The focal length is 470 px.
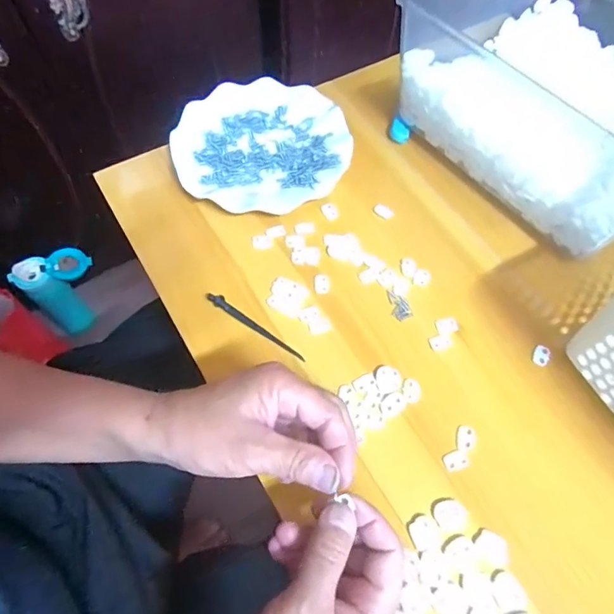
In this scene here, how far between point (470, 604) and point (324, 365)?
0.651 feet

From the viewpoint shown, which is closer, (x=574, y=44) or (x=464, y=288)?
(x=464, y=288)

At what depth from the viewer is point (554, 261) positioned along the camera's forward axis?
1.503 ft

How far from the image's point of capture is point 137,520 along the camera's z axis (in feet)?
1.36

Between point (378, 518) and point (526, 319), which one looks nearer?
point (378, 518)

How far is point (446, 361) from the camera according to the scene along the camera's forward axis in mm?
404

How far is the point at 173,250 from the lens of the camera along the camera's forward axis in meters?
0.45

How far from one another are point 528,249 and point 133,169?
41.2 centimetres

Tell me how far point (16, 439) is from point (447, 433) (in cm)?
31.3

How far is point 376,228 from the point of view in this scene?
1.533 feet

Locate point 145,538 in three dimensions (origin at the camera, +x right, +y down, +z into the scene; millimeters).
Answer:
(-142, 203, 409)

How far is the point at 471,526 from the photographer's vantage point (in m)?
0.34

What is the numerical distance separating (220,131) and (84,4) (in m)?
0.26

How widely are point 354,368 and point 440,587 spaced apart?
0.17 metres

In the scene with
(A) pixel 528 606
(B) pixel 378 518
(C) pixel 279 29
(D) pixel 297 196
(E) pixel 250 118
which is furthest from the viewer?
(C) pixel 279 29

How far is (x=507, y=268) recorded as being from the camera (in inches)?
17.86

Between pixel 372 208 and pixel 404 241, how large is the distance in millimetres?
50

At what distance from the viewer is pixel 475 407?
385mm

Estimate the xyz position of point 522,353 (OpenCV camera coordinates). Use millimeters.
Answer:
(189, 41, 410)

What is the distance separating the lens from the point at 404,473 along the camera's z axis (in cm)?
36.2

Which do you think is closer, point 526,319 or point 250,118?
point 526,319

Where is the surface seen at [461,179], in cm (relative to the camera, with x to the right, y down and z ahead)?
(16.6, -13.7, 50.1)

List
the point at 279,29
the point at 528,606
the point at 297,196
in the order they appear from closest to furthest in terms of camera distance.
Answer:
1. the point at 528,606
2. the point at 297,196
3. the point at 279,29
